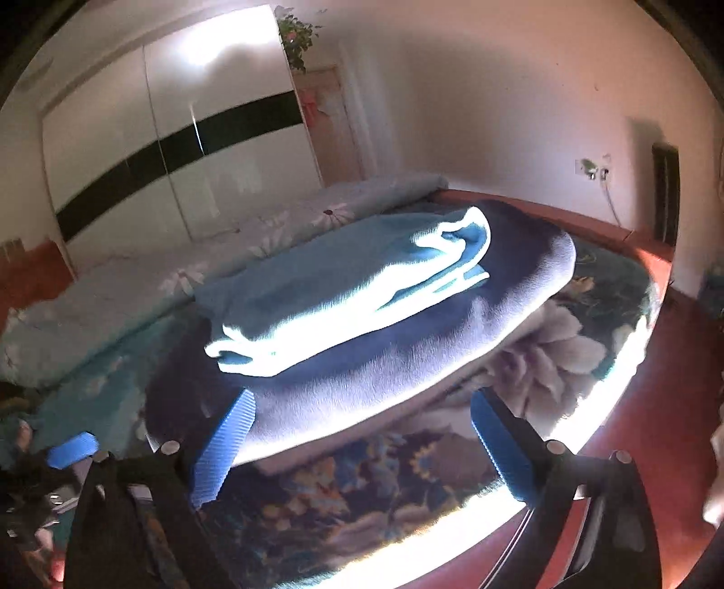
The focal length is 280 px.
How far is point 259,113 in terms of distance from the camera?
1.456 metres

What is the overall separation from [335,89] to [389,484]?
389.1cm

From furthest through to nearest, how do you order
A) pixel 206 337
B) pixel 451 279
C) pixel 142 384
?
1. pixel 142 384
2. pixel 206 337
3. pixel 451 279

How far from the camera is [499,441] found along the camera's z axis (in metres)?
0.077

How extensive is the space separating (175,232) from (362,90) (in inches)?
102.36

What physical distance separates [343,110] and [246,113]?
6.482ft

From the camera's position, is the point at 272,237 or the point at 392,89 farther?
the point at 392,89

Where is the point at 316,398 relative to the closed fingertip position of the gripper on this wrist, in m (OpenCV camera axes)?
(-0.029, 0.018, 0.037)

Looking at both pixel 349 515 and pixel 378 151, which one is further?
pixel 378 151

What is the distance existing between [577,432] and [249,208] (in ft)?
6.612

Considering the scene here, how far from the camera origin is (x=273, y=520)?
166mm

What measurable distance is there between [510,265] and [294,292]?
170 millimetres

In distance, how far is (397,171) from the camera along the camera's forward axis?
2.804 m

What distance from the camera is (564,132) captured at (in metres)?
0.987

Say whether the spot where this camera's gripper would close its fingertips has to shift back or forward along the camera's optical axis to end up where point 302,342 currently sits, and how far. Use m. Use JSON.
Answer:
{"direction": "forward", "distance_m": 0.022}

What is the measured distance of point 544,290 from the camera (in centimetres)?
19.8

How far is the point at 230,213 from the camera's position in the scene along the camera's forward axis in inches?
66.51

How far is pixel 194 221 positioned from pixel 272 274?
6.045 feet

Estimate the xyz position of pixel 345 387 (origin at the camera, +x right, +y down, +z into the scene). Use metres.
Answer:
(-0.010, 0.048, 0.169)

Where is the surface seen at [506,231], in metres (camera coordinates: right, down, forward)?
(0.135, -0.074, 0.226)

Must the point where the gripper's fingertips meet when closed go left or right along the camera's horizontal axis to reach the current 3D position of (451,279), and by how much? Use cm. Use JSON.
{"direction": "right", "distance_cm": 6.1}

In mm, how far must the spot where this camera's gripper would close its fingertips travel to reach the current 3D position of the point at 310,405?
53

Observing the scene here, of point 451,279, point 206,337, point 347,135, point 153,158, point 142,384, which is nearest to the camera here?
point 451,279

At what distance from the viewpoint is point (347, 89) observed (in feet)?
8.870

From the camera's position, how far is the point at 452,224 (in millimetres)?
178

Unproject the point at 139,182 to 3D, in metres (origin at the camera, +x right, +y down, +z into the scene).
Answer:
(-1.515, -0.878, 1.285)

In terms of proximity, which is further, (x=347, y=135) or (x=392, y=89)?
(x=347, y=135)
